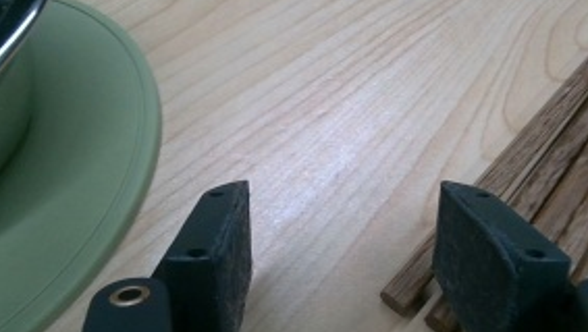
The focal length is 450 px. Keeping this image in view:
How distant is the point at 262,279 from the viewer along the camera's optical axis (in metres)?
0.113

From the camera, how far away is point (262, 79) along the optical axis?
0.153 meters

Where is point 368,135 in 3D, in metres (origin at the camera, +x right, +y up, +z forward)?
(0.023, 0.009, 0.139)

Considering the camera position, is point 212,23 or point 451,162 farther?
point 212,23

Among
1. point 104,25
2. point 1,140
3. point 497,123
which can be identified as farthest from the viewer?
point 104,25

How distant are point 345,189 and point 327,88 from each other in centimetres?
4.0

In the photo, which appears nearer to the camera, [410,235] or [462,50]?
[410,235]

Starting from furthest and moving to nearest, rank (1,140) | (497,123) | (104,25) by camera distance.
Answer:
(104,25) > (497,123) > (1,140)

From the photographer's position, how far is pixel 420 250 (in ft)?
0.382

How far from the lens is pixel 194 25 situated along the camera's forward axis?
16.9cm

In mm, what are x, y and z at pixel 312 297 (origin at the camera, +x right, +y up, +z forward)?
(5, -33, 110)

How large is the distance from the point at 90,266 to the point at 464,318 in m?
0.088

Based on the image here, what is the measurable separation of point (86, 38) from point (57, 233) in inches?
3.01

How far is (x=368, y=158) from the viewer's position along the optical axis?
0.134 metres

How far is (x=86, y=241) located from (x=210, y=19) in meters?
0.096

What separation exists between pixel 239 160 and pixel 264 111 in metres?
0.021

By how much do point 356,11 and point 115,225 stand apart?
0.117 metres

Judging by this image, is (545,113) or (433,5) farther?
(433,5)

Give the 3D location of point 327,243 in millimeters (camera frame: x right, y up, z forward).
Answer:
(9, -21, 118)

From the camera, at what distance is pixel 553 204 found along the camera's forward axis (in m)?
0.122

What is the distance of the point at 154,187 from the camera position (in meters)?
0.128

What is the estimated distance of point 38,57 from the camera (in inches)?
6.02

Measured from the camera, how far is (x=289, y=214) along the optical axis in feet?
0.404
